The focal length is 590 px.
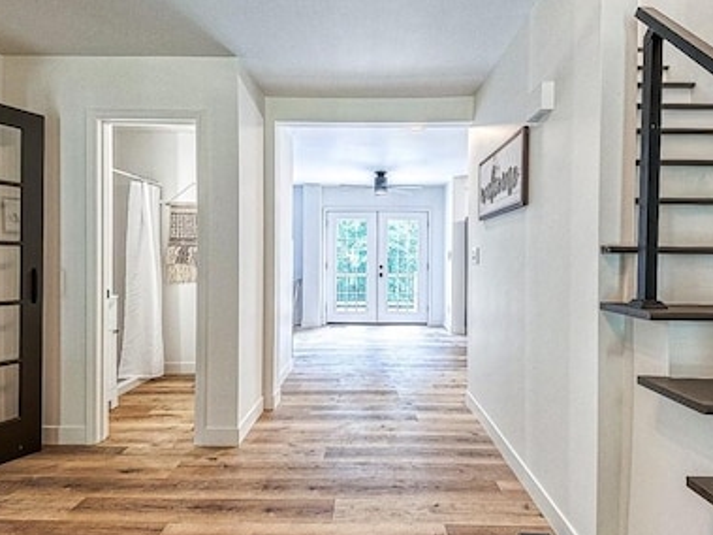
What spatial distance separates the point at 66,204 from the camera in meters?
3.75

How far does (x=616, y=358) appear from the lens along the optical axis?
2.05 metres

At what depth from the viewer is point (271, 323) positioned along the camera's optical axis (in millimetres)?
4659

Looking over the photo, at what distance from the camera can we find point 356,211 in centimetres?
1099

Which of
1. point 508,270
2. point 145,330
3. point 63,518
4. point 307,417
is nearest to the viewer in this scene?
point 63,518

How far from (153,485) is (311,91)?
2901 millimetres

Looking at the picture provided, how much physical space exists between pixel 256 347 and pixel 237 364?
0.66 metres

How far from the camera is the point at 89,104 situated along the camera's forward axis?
3759 millimetres

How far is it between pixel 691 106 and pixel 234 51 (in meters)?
2.62

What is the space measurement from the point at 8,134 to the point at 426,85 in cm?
272

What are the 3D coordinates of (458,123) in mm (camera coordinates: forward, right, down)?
(4591, 799, -1128)

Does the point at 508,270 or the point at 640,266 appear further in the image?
the point at 508,270

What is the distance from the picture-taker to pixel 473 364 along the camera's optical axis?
4596 mm

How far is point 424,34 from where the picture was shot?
327cm

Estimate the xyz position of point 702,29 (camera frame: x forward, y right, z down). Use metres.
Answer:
(3.44, 2.05, -1.41)

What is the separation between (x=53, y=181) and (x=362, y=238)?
7.59m

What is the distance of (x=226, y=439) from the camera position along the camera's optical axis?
3697 millimetres

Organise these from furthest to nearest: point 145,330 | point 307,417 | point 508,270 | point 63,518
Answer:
1. point 145,330
2. point 307,417
3. point 508,270
4. point 63,518

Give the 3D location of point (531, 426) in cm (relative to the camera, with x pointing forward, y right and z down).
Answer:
(294, 88, 80)

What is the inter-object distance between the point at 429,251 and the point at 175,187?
587cm

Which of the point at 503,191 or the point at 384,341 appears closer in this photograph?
the point at 503,191

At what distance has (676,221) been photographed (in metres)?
2.32

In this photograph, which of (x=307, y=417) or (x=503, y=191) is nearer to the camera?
(x=503, y=191)
